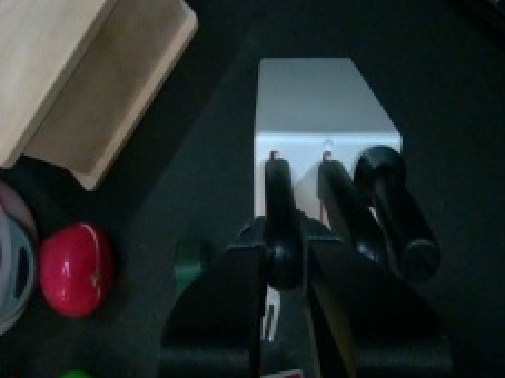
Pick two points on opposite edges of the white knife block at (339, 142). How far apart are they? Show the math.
Real size ≈ 7.6 cm
Opposite edges: (254, 142), (401, 142)
Apparent size = 401 − 254 = 147 px
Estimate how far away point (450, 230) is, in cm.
30.5
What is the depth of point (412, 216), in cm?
14.2
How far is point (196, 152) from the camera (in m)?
0.328
